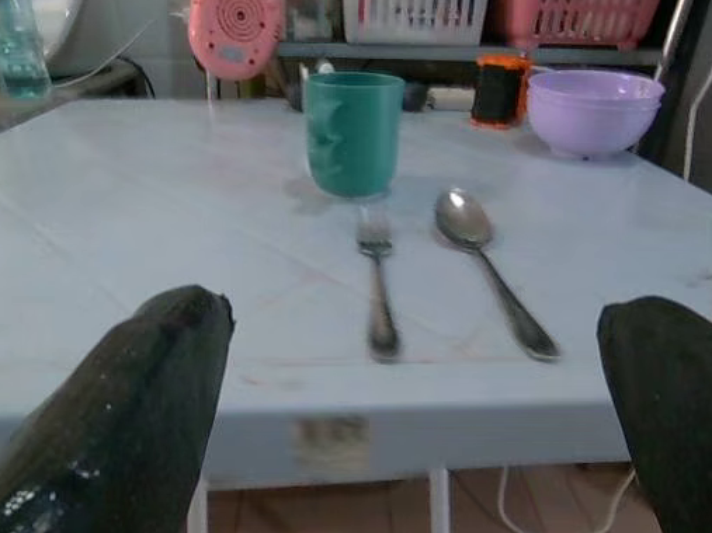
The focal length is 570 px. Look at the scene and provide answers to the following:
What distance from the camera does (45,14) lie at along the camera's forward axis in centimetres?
89.1

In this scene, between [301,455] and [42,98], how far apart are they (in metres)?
0.788

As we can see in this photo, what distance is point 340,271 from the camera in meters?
0.343

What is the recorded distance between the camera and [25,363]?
25.7cm

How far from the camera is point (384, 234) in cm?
38.5

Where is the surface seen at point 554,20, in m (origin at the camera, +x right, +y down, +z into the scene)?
(0.288, -0.359, 0.824)

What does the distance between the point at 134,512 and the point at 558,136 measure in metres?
0.597

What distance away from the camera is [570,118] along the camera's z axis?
56.7 centimetres

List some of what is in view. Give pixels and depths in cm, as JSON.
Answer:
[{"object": "lilac plastic bowl", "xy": [593, 111], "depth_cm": 55.1}, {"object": "pink ribbed basket", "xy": [579, 2], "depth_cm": 81.2}, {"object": "metal fork", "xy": [379, 293], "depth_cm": 31.7}, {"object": "round teal cup", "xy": [351, 131], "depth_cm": 41.3}]

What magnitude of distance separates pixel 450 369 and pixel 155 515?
19.8cm

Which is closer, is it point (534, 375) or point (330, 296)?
point (534, 375)

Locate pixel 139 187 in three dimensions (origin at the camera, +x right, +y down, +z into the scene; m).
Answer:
(-0.182, -0.067, 0.479)

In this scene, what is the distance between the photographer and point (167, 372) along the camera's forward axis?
0.073 meters

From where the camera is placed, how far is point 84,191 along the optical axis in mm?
467

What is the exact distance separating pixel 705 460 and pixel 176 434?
0.068 metres

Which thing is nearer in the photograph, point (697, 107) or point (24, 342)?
point (24, 342)

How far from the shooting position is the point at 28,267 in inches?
13.50

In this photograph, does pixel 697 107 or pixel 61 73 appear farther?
pixel 61 73
